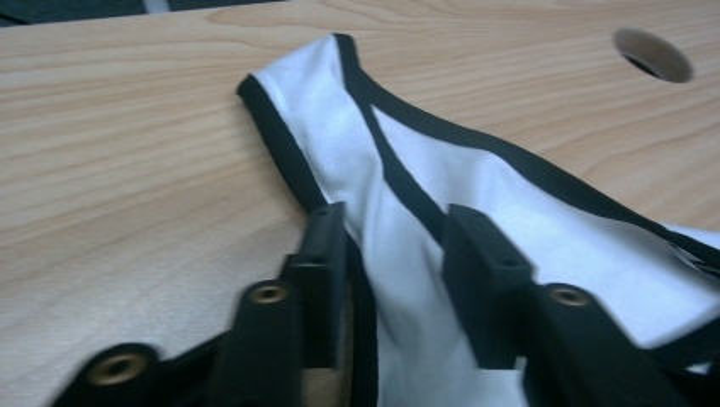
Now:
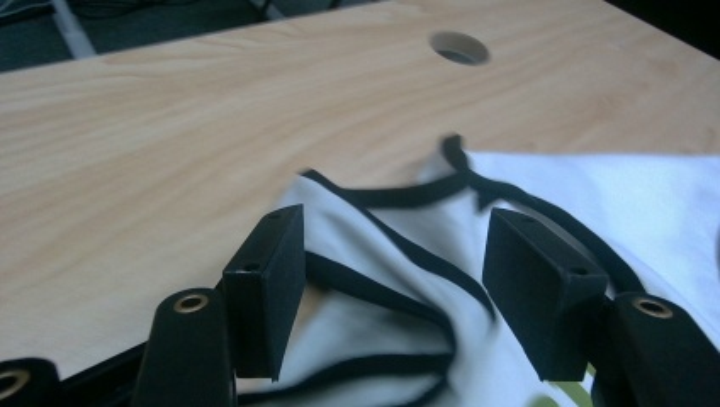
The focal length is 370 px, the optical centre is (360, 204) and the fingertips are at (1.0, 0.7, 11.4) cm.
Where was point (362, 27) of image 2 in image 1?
[528, 11]
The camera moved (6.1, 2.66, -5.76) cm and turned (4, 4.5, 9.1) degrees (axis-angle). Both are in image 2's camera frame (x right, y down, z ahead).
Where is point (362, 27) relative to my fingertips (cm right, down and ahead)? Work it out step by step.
In image 1: (528, 11)
Lens distortion: small
Without the rotation = (528, 11) rotated by (-4, -4.5, -9.1) degrees = (461, 27)
Parallax in x = 461 − 362 = 99 px
Pixels from centre = 461 − 360 = 101 px
Depth = (focal length × move right − pixels from centre × move ahead) / parallax = (370 × 6.1 − 101 × (-5.76)) / 99 = (2257 − (-581.76)) / 99 = 2838.76 / 99 = 28.7 cm
Right of the camera = (x − centre x) × depth / focal length = (362 − 360) × 28.7 / 370 = 0.2 cm
Down from the camera = (y − centre y) × depth / focal length = (27 − 204) × 28.7 / 370 = -13.7 cm
From the fingertips = (right, down, depth) − fingertips = (0.2, -13.7, 28.7) − (1.0, 0.7, 11.4) = (-0.8, -14.4, 17.3) cm
Would closing now pinch that exact spot? no
